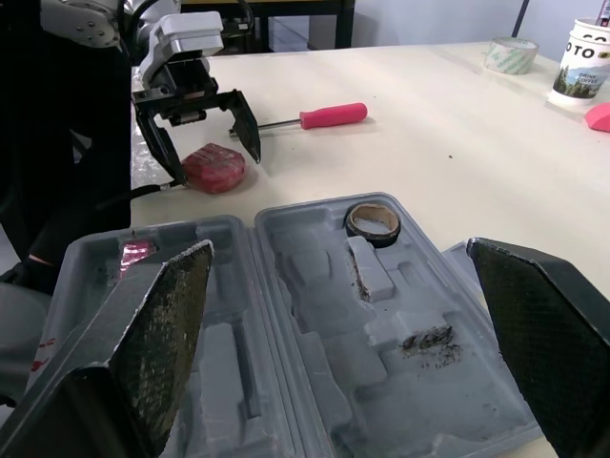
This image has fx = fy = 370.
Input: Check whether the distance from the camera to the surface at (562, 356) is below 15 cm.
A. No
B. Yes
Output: B. Yes
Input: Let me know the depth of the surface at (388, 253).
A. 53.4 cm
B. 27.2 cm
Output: B. 27.2 cm
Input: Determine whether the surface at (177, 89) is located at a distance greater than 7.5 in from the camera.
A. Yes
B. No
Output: A. Yes
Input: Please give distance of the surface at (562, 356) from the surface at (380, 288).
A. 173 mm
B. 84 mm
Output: A. 173 mm
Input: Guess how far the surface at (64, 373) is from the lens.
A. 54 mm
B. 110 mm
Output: A. 54 mm
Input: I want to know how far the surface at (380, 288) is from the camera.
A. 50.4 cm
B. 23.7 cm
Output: B. 23.7 cm
